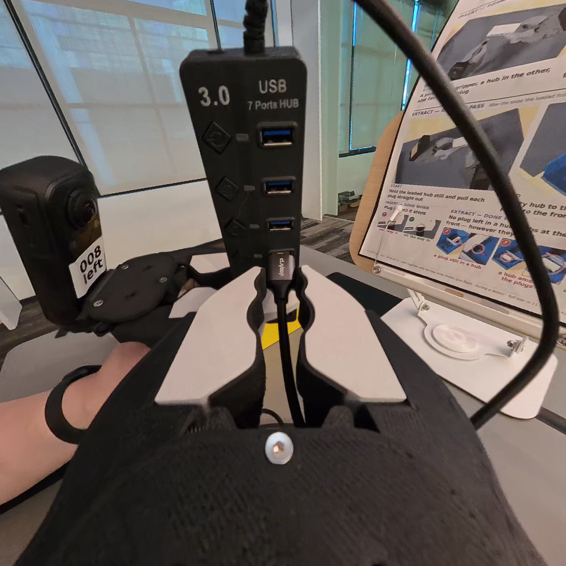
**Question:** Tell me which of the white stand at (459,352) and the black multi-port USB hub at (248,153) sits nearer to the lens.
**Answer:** The black multi-port USB hub is nearer the lens.

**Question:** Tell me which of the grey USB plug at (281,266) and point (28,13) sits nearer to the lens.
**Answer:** The grey USB plug at (281,266) is nearer the lens.

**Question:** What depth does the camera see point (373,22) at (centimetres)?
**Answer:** 344.7 centimetres or so.

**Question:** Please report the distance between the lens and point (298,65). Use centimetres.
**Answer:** Roughly 8.8 centimetres from the viewpoint.

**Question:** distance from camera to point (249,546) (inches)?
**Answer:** I'd estimate 1.5 inches.

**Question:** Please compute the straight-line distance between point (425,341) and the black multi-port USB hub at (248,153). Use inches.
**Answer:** My estimate is 16.5 inches.

